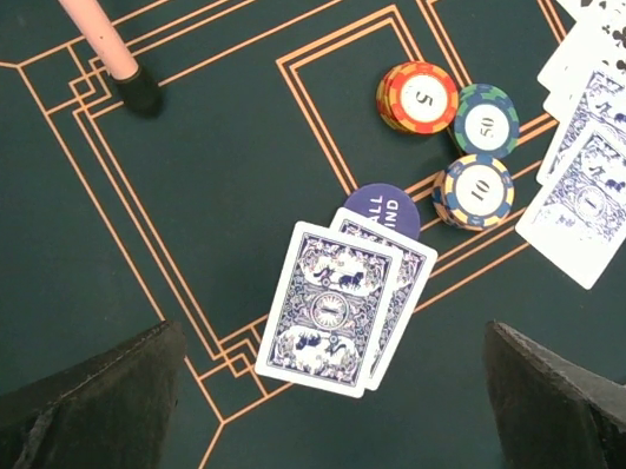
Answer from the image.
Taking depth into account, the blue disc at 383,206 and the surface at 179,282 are 12.0 cm apart.
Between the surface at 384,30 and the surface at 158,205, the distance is 16.3 cm.
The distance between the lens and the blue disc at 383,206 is 28.7 cm.
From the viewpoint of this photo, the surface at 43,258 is 27.8 cm away.
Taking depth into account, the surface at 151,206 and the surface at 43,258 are 6.1 cm apart.
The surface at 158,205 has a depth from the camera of 28.3 cm.
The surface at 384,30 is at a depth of 29.5 cm.
